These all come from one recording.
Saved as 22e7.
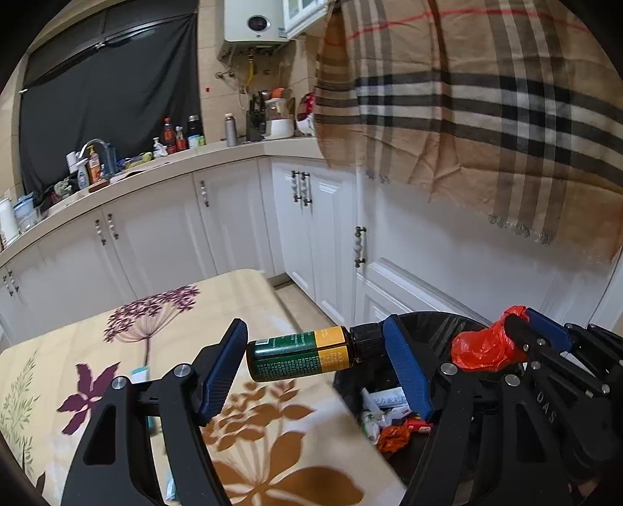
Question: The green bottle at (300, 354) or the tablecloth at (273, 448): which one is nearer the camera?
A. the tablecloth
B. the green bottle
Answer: B

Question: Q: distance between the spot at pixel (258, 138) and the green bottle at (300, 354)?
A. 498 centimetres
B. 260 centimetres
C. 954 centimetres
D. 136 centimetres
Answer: D

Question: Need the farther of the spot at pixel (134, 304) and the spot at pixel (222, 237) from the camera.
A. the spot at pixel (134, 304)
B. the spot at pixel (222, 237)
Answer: B

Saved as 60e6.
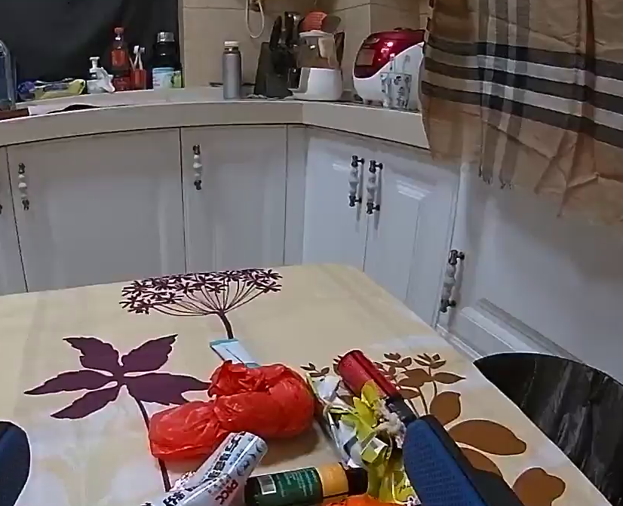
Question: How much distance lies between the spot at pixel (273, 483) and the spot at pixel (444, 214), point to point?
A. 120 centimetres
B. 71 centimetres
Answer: B

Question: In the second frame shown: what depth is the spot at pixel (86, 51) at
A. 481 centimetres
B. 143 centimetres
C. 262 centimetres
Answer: B

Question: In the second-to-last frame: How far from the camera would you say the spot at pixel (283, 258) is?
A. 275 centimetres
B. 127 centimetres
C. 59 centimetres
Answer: B

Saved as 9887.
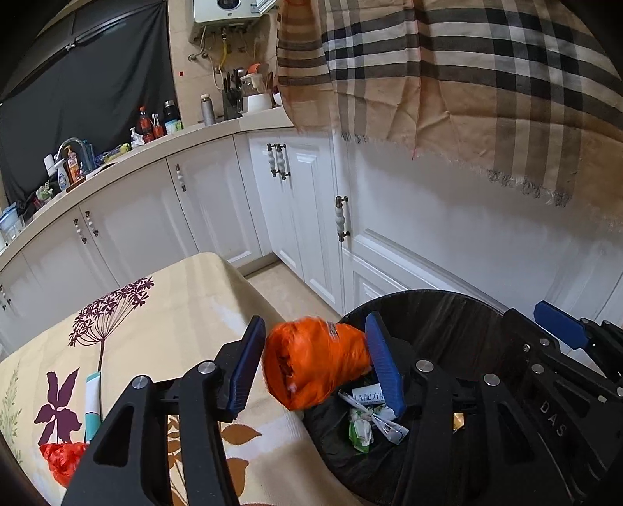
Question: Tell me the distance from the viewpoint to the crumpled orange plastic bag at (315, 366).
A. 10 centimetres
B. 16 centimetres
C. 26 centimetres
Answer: A

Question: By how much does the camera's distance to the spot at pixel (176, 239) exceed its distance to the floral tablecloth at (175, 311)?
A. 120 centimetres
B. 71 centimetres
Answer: B

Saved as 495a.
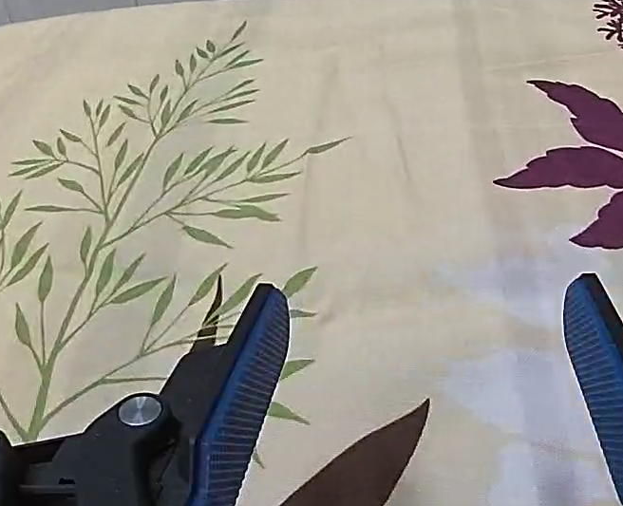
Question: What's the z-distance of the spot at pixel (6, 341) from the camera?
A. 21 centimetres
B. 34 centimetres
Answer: A

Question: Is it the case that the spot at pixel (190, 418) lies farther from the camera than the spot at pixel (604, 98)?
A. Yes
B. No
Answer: B

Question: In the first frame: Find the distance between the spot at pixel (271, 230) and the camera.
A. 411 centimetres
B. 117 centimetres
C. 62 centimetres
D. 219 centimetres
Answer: B

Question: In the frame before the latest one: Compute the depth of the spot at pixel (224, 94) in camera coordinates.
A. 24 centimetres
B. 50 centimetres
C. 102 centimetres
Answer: C

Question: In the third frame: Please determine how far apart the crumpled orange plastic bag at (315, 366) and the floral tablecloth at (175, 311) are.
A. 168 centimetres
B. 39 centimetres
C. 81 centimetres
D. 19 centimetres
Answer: D

